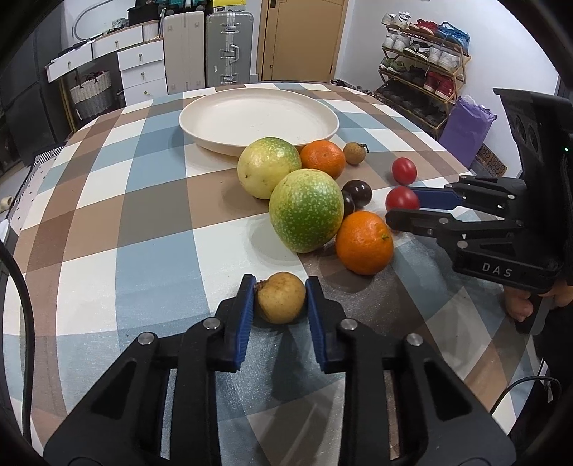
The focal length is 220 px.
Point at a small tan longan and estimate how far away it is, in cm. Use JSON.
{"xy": [282, 302], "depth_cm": 10.8}
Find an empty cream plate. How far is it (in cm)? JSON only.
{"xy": [201, 118], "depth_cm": 28.8}
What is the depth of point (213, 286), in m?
0.145
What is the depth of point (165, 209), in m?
0.185
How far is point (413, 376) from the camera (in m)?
0.046
